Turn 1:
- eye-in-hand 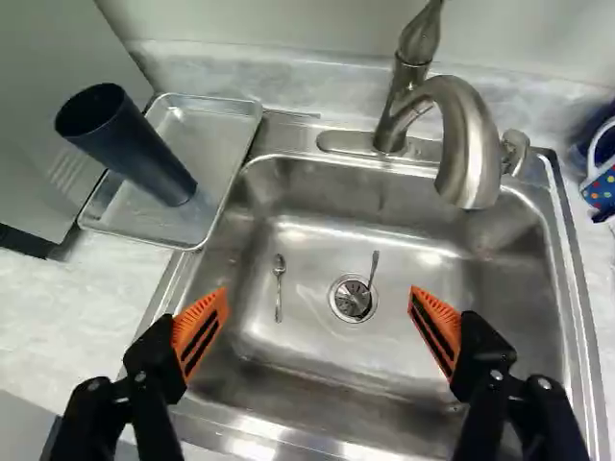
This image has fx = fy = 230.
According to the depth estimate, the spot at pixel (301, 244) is 58.6 cm from the camera.
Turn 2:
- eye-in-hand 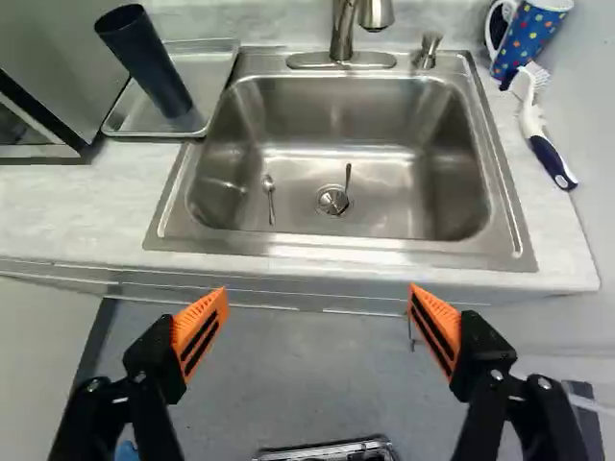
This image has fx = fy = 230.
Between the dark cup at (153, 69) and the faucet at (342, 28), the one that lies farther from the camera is the faucet.
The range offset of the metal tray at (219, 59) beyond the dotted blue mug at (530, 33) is 15.9 cm.
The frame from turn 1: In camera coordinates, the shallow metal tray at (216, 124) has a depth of 47.9 cm.
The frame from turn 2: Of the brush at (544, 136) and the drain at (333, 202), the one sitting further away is the drain.
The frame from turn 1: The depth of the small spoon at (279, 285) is 55.3 cm.
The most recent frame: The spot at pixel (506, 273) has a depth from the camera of 35.0 cm.
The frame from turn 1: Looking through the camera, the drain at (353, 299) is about 53.6 cm away.
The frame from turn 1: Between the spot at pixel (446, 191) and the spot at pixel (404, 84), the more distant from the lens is the spot at pixel (404, 84).
